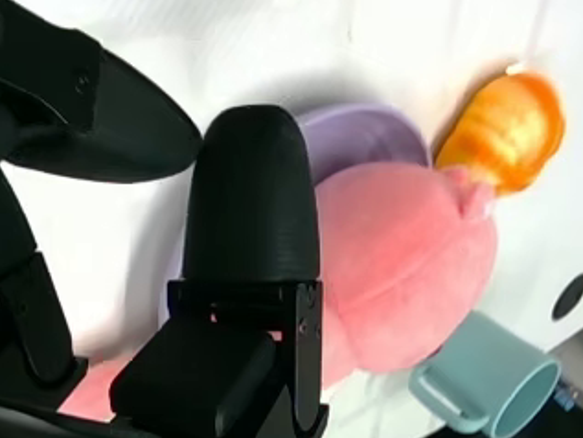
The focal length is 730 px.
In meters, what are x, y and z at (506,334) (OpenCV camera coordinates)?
(0.166, 0.090, 0.572)

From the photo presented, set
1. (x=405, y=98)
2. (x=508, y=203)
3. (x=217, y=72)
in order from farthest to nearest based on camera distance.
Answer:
1. (x=508, y=203)
2. (x=405, y=98)
3. (x=217, y=72)

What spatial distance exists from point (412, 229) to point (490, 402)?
0.241 meters

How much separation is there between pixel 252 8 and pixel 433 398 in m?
0.333

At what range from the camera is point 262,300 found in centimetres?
12.3

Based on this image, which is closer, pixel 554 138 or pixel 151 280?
pixel 151 280

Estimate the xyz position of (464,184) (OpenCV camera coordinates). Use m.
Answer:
(0.085, -0.016, 0.373)

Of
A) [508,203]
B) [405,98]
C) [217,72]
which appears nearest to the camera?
[217,72]

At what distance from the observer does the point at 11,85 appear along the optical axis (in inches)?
3.19

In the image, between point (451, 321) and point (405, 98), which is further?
point (405, 98)

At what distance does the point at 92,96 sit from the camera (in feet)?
0.301

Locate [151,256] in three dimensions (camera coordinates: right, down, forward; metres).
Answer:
(-0.070, 0.019, 0.363)

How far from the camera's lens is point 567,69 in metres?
0.562

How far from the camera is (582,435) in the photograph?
3.684 feet

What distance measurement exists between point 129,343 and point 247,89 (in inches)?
5.67

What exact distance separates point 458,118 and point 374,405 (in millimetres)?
251

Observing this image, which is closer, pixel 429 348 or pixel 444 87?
pixel 429 348

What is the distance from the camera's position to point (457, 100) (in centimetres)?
48.4

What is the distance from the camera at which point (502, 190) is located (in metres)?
0.504

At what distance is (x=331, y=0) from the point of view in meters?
0.372

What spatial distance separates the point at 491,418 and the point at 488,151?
19.7 centimetres

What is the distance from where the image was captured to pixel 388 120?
0.407 meters

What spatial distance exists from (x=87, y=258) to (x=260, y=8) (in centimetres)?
14.0
